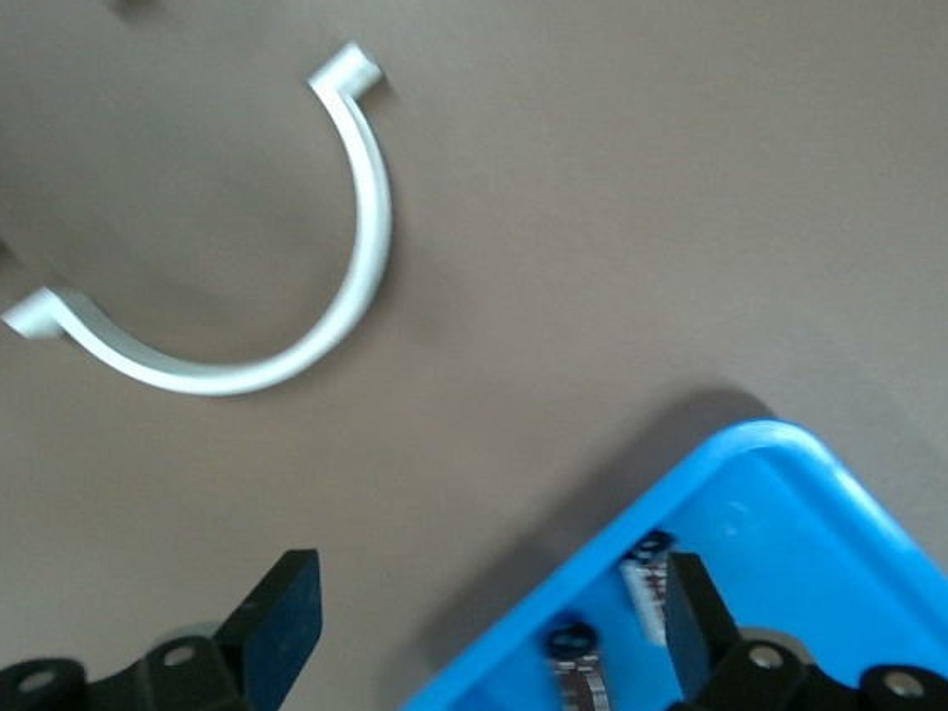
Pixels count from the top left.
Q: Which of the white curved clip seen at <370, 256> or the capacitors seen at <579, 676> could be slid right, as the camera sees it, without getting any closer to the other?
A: The capacitors.
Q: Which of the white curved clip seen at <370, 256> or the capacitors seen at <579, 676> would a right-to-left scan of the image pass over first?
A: The capacitors.
